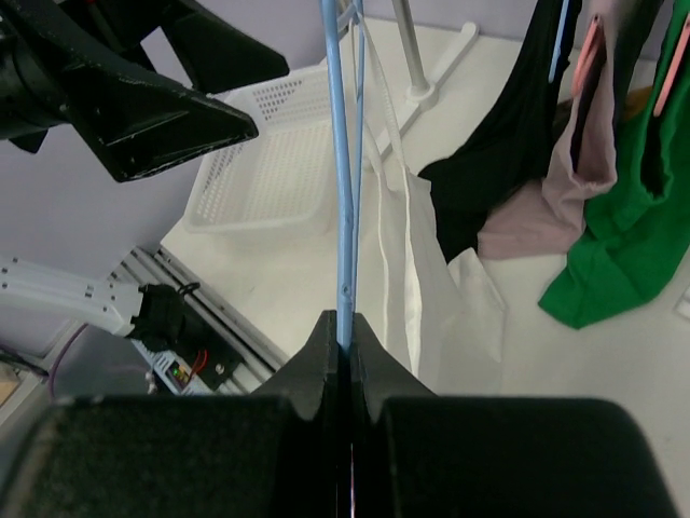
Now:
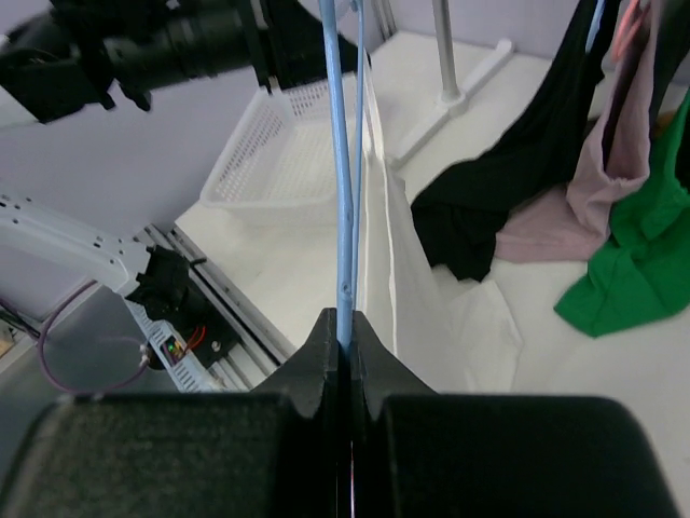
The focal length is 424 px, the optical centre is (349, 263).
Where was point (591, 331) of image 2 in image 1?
[574, 324]
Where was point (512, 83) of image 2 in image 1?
[480, 69]
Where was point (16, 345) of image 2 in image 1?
[22, 384]
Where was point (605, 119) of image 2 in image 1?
[572, 128]
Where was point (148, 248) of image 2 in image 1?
[140, 288]
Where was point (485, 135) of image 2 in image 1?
[458, 127]
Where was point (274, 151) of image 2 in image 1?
[250, 161]
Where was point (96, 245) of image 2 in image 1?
[87, 295]
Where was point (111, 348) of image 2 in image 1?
[117, 378]
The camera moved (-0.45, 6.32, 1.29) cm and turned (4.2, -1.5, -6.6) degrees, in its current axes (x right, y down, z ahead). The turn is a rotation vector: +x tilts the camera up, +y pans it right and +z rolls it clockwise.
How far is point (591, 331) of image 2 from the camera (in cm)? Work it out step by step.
In image 1: (574, 324)
Lens distortion: small
Without the rotation = (574, 324) rotated by (-4.2, 1.5, 6.6) degrees = (581, 384)
Shift in y = 384 - 331 = 53 px
Pixels from centre = 384 - 263 = 121 px
Depth = (focal length * move down - pixels from centre * move ahead) / shift = (424 * 6.32 - 121 * 1.29) / 53 = (2679.68 - 156.09) / 53 = 2523.59 / 53 = 47.6 cm
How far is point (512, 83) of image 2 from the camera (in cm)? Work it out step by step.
In image 1: (480, 69)
Lens distortion: small
Without the rotation = (480, 69) rotated by (-4.2, 1.5, 6.6) degrees = (508, 120)
Shift in y = 120 - 83 = 37 px
Pixels from centre = 120 - 263 = -143 px
Depth = (focal length * move down - pixels from centre * move ahead) / shift = (424 * 6.32 - (-143) * 1.29) / 37 = (2679.68 - (-184.47)) / 37 = 2864.15 / 37 = 77.4 cm
